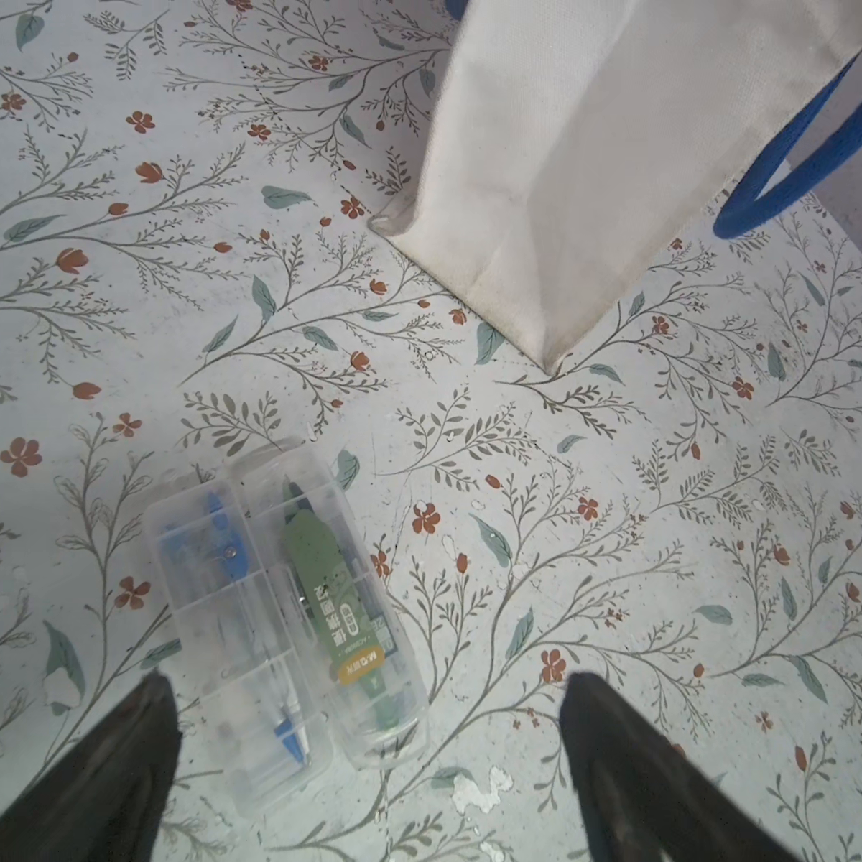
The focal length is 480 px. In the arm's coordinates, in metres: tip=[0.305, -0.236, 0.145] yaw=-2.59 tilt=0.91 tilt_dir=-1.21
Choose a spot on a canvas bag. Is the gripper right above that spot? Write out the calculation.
Canvas bag: pixel (607, 105)
Going straight down, the gripper lands at: (317, 674)
Gap right in the image ~ 0.101 m
Gap up in the image ~ 0.209 m
Image right, in the arm's axes = (cos(yaw), sin(yaw)) = (cos(-2.59), sin(-2.59)) = (-0.852, -0.524)
Image up, in the arm's axes = (-sin(yaw), cos(yaw)) = (0.524, -0.852)
Move = gap right * image right + gap up * image up = 0.101 * (-0.852, -0.524) + 0.209 * (0.524, -0.852) = (0.023, -0.231) m
New position = tip + move = (0.305, -0.236) + (0.023, -0.231) = (0.328, -0.467) m
Distance to move = sqrt(0.023**2 + (-0.231)**2) = 0.232 m
Lined up (within 0.02 m)? 0.232 >= 0.02, so no
